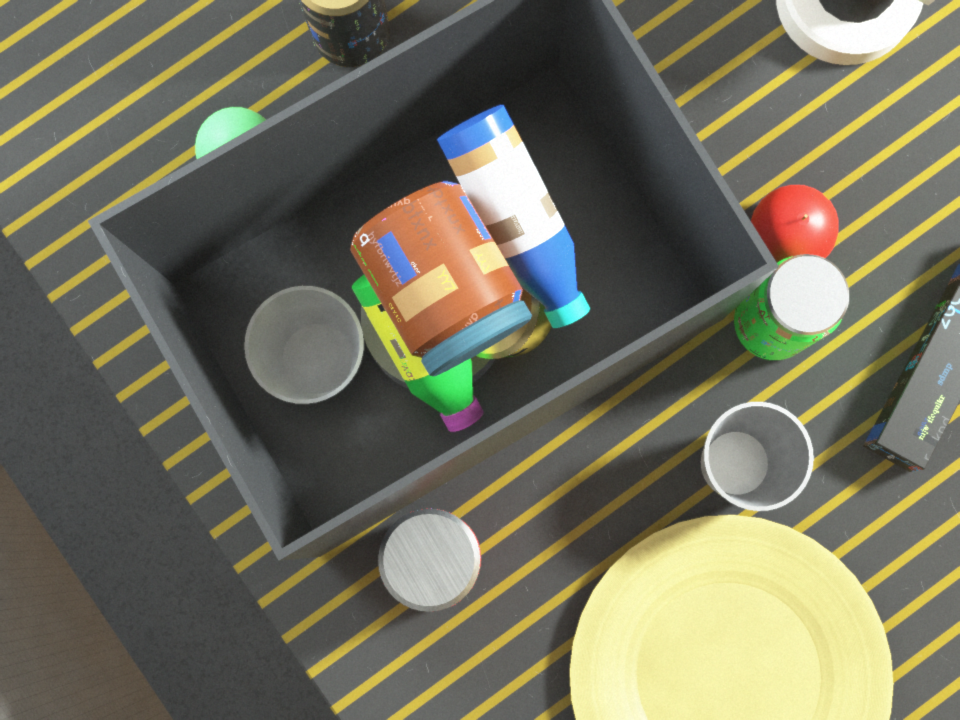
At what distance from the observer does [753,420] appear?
106.6 centimetres

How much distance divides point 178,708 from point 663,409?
34.92 inches

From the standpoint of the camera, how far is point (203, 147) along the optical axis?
1089mm

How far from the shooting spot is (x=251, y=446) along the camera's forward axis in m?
1.027

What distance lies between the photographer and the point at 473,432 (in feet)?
3.650

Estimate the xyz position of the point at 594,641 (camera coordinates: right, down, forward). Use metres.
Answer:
(0.090, 0.221, 1.080)

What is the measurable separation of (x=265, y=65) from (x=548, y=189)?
0.261 metres

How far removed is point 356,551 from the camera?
110.4cm

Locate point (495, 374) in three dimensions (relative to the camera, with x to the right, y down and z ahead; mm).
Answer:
(13, 12, 1119)

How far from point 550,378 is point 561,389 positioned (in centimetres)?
21.9

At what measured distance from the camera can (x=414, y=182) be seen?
44.88 inches

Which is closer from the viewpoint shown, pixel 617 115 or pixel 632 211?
pixel 617 115

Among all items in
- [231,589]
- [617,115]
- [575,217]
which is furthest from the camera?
[231,589]

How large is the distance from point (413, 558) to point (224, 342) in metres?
0.260

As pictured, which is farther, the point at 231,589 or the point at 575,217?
the point at 231,589

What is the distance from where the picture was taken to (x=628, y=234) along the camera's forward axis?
1133 millimetres

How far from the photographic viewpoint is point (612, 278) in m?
1.128
